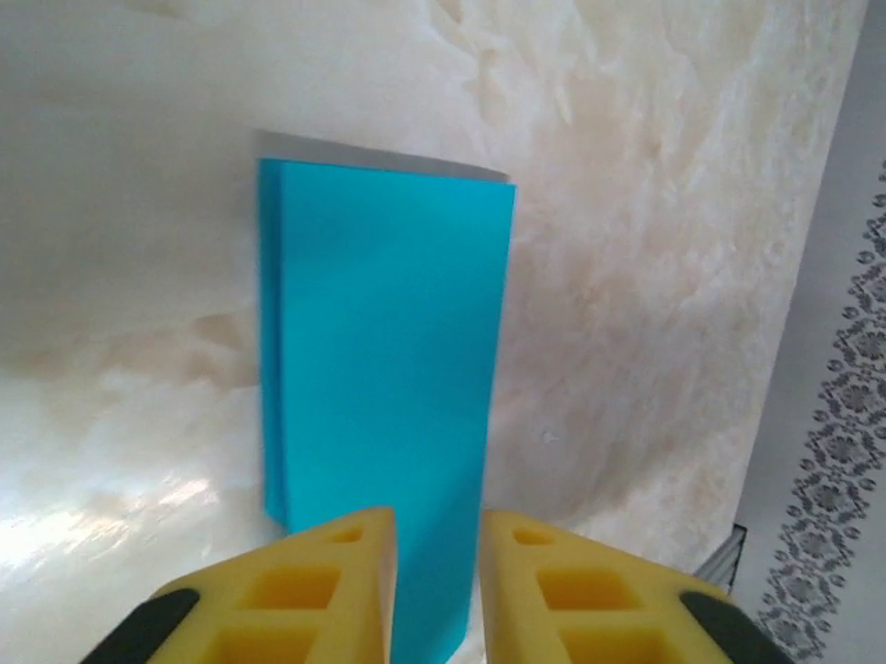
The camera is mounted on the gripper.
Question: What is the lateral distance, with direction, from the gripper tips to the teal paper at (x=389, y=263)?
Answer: left by 0.014 m

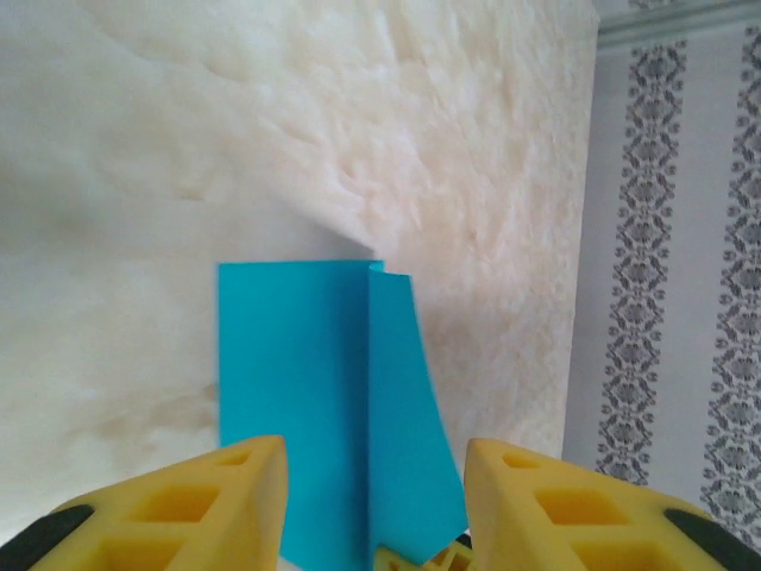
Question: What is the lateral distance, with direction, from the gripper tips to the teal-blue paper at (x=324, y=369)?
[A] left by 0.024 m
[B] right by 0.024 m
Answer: A

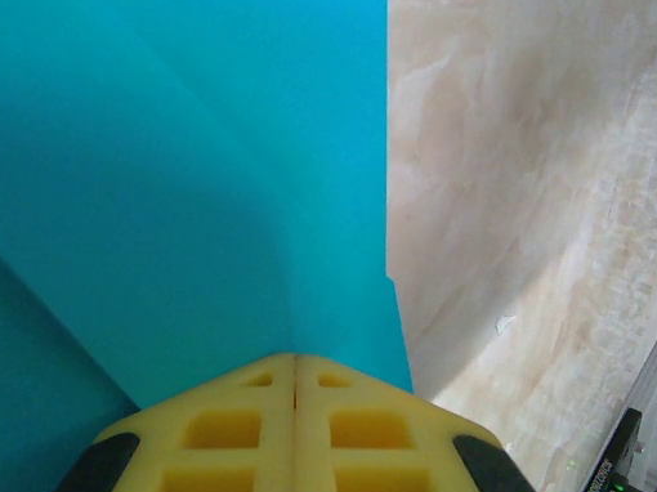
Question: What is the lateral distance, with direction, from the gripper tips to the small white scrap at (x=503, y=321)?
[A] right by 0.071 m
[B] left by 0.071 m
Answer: A

